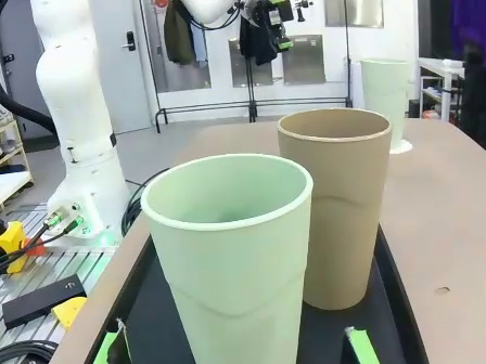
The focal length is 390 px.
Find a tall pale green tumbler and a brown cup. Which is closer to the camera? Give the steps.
Tall pale green tumbler: at (212, 262), depth ~ 17.1 cm
Brown cup: at (340, 144), depth ~ 24.2 cm
Comparison: 17.1 < 24.2
Closer to the camera: tall pale green tumbler
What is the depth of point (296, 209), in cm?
17.0
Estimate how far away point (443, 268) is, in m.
0.363
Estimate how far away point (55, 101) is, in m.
0.620
